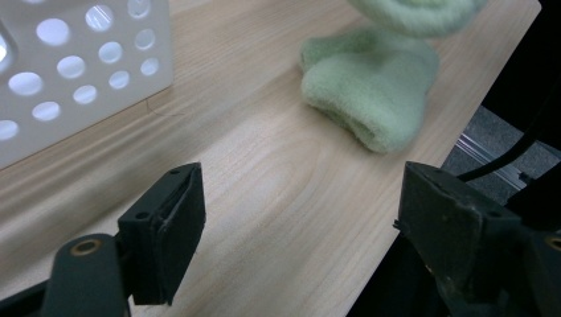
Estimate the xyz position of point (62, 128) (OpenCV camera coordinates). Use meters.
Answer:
(-0.093, -0.013, 0.121)

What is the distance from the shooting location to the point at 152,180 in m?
0.129

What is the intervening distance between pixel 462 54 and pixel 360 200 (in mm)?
190

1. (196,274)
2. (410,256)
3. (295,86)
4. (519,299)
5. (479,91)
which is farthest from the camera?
(479,91)

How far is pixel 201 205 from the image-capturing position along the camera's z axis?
9.3cm

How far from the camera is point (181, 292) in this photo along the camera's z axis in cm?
10.9

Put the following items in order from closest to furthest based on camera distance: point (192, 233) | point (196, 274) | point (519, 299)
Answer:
point (519, 299) < point (192, 233) < point (196, 274)

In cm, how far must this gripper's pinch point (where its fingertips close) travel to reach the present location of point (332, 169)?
4.4

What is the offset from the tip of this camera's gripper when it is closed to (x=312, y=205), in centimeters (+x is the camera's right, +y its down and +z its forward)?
(0.6, 1.5, 2.7)

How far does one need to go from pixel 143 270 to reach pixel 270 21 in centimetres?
19.2

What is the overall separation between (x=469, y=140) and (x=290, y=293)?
1.204m

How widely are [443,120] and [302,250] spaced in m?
0.140

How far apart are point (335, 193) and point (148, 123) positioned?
0.100 m

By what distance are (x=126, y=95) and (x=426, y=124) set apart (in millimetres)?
178

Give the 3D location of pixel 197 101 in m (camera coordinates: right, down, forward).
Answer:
(-0.045, -0.032, 0.157)

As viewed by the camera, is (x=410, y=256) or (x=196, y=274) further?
(x=410, y=256)

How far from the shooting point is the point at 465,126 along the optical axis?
0.653 feet

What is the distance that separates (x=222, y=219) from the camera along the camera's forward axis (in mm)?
127

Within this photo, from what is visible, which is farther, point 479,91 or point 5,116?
point 479,91

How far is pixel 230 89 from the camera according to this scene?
0.167 metres

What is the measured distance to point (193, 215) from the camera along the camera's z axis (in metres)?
0.085

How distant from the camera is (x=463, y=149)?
3.435ft

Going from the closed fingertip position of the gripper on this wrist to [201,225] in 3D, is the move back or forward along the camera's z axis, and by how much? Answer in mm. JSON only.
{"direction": "back", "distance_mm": 20}

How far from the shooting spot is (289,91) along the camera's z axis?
0.176 meters

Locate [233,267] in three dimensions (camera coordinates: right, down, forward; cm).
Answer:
(-1.9, 4.5, 11.8)

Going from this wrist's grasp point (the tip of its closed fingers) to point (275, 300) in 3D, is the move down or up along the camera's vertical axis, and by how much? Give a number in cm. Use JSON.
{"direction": "down", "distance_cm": 5.0}

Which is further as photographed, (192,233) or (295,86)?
(295,86)
